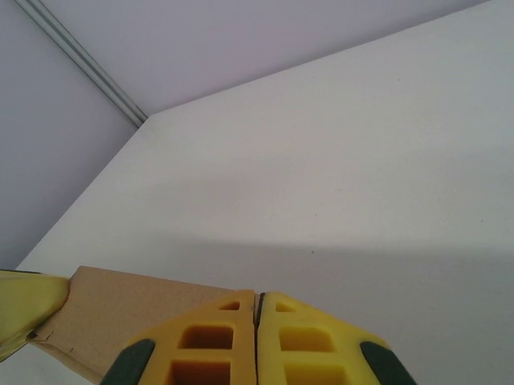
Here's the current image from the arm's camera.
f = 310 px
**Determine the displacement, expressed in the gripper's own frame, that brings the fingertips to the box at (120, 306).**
Go 6.8 cm to the left, 4.3 cm down and 4.3 cm forward.

